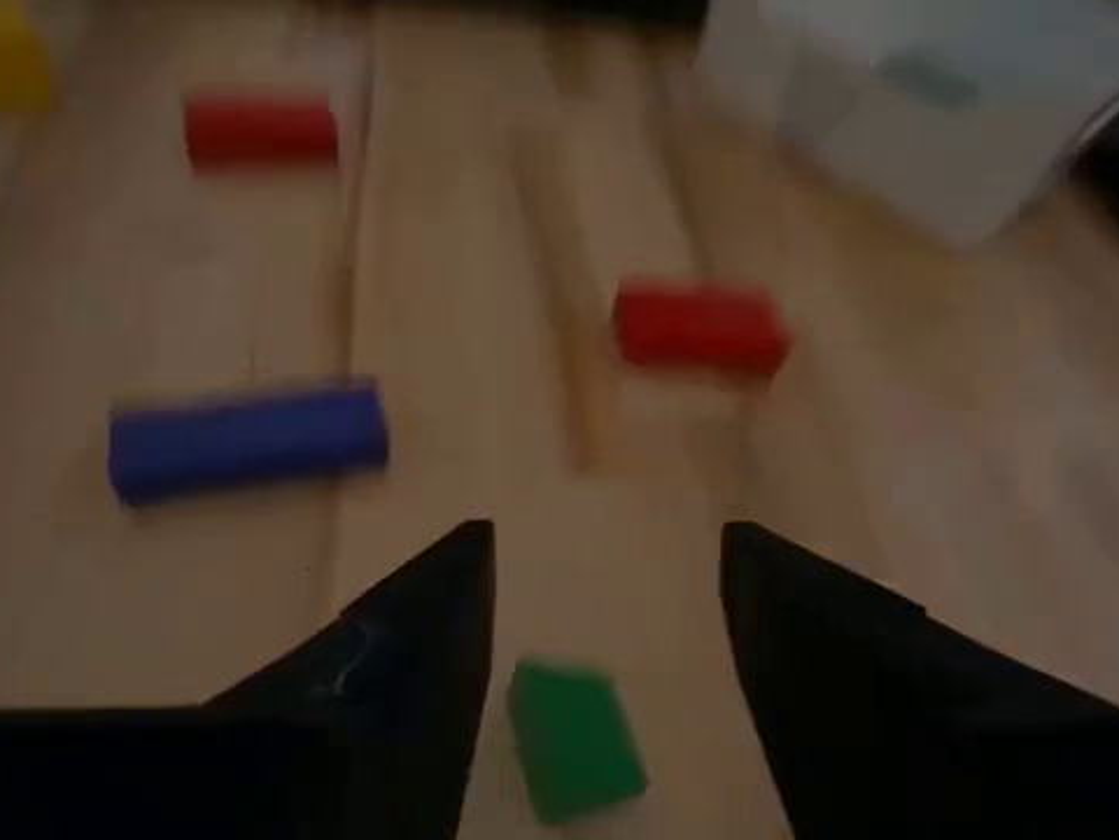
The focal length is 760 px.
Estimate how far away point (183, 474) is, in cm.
21.0
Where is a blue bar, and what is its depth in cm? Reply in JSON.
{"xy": [248, 439], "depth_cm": 21.6}
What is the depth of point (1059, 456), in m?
0.276
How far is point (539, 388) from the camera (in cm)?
26.2
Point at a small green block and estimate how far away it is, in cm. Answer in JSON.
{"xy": [569, 736], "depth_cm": 17.6}
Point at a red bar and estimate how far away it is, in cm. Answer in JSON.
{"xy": [698, 323], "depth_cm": 27.3}
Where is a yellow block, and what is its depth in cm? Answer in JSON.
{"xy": [1, 59], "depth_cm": 30.9}
